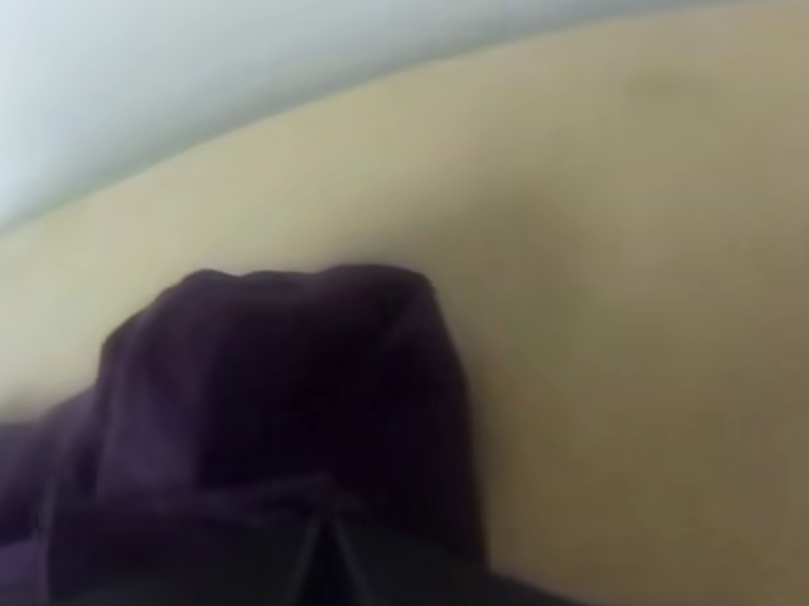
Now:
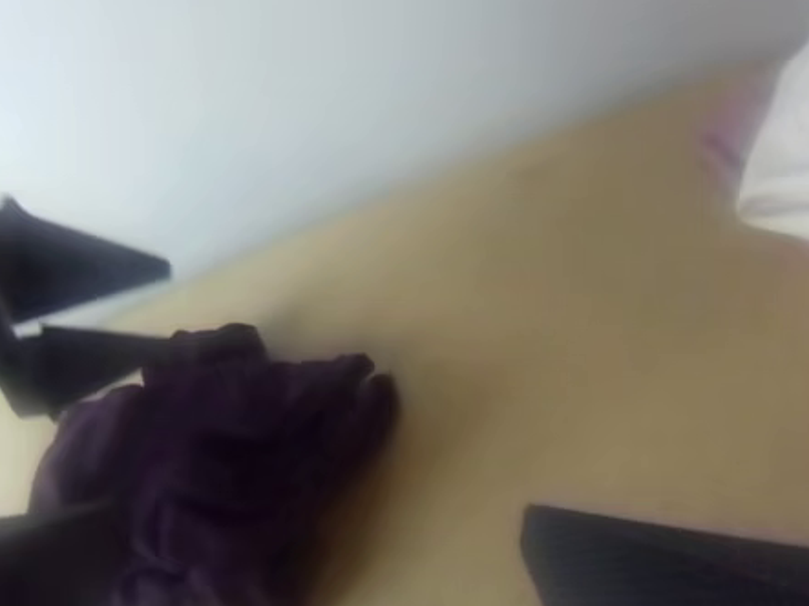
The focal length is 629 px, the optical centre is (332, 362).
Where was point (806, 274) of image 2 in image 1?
out of view
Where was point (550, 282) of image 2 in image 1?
[710, 432]
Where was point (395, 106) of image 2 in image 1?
out of view
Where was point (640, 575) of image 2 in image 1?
on the gripper
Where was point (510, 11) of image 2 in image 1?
out of view
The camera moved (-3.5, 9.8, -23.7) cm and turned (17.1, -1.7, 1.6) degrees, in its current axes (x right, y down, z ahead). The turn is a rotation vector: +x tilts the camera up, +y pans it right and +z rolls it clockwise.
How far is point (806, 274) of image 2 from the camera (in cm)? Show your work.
Same point in image 1: out of view, so can't triangulate
Estimated depth: about 25.3 cm
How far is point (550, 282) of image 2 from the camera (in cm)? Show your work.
Same point in image 1: (710, 432)
Lens distortion: too large to triangulate
Estimated depth: about 35.3 cm
